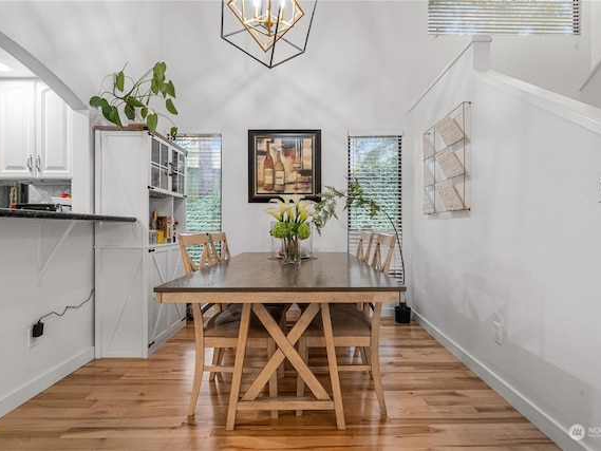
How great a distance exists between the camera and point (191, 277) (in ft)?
6.12

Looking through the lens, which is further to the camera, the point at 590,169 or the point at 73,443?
the point at 73,443

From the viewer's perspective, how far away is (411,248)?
13.5ft

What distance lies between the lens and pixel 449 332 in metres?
3.00

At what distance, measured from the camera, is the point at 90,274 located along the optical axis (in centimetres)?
286

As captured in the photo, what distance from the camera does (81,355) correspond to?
2717 mm

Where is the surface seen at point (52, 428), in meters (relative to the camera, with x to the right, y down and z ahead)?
(-1.30, 1.06, 1.87)

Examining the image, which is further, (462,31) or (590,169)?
(462,31)

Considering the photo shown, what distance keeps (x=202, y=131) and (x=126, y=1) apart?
140cm

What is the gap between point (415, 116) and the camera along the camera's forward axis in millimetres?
3909

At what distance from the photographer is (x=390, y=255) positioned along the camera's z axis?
2199 mm

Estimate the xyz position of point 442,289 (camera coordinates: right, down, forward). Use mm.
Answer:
(1313, 597, 3213)

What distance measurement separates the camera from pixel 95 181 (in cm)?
288

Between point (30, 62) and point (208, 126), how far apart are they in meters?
2.01

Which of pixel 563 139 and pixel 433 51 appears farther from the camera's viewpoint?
pixel 433 51

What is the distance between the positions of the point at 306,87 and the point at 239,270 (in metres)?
2.87

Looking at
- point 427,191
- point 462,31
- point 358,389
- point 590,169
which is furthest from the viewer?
point 462,31

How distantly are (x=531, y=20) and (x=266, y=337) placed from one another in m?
4.72

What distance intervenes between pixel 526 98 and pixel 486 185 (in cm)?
62

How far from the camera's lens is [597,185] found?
141 centimetres

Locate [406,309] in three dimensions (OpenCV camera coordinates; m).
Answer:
(1.17, 0.94, 3.86)

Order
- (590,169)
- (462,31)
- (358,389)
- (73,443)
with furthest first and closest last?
(462,31), (358,389), (73,443), (590,169)

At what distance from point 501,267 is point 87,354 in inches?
121
